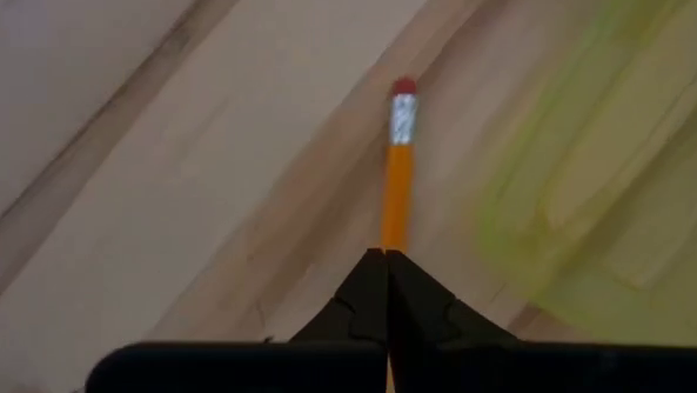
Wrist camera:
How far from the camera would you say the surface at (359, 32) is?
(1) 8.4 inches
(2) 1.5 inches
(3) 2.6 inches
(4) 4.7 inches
(4) 4.7 inches
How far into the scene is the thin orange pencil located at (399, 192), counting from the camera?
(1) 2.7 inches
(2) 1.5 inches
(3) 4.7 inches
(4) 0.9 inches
(3) 4.7 inches
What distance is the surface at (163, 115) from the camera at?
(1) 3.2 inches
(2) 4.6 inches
(2) 4.6 inches
